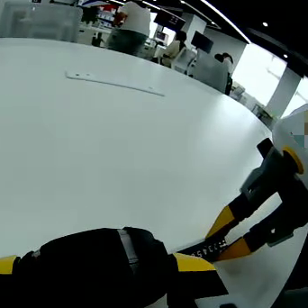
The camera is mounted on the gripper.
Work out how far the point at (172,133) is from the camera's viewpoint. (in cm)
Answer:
40.3 cm
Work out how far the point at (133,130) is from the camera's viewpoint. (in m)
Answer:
0.340 m
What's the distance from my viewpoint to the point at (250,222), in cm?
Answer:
29.9 cm
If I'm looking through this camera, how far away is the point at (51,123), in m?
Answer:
0.253 m
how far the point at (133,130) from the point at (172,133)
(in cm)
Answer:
9.8 cm
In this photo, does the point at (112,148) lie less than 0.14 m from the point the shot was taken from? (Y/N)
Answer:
N
